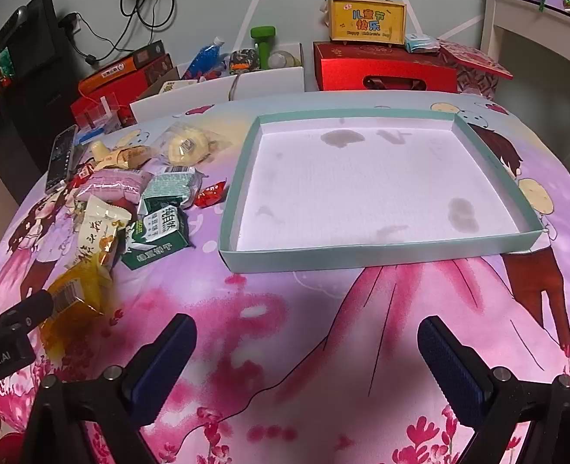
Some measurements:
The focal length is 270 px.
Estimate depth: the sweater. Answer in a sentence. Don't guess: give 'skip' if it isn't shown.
skip
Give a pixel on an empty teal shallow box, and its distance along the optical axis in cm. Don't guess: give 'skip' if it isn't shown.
(x=474, y=246), 18.0 centimetres
